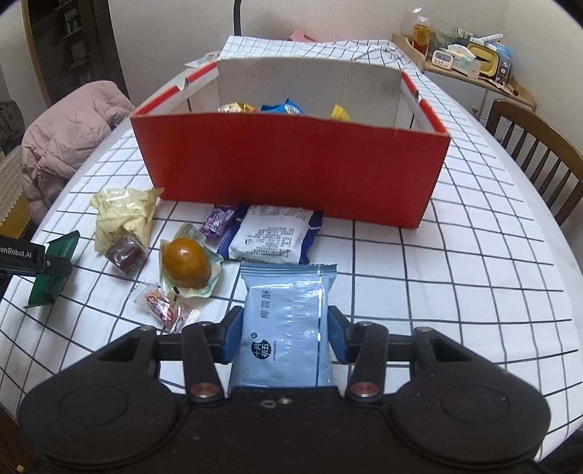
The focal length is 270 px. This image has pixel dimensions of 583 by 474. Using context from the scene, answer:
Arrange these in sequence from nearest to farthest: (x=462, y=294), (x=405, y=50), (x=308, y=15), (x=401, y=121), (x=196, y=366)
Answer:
(x=196, y=366) → (x=462, y=294) → (x=401, y=121) → (x=405, y=50) → (x=308, y=15)

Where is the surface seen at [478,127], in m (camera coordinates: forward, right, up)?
(0.432, 0.410, 0.260)

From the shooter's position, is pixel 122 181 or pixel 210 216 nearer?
pixel 210 216

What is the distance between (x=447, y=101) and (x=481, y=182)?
0.362m

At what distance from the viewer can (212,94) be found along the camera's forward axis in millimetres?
342

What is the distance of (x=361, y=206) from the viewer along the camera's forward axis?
24.2cm

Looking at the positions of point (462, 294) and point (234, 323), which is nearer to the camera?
point (234, 323)

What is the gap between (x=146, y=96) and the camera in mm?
1074

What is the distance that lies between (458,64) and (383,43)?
0.962 feet

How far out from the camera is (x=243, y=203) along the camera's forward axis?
0.258m

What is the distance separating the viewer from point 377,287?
214 millimetres

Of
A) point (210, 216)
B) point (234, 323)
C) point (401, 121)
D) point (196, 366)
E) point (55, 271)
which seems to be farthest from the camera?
point (401, 121)

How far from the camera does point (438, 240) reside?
9.60 inches

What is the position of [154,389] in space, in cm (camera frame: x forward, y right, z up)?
(5.2, -3.1, -3.3)

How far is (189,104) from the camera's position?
11.44 inches

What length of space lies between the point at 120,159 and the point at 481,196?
53.5 cm

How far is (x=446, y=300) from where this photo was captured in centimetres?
20.2

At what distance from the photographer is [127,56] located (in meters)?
0.886

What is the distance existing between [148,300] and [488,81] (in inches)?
50.28

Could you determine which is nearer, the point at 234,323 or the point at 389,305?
the point at 234,323

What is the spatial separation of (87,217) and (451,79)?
1079 millimetres

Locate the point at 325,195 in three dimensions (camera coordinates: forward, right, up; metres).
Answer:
(0.239, 0.035, 0.047)

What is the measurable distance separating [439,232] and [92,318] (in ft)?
1.140
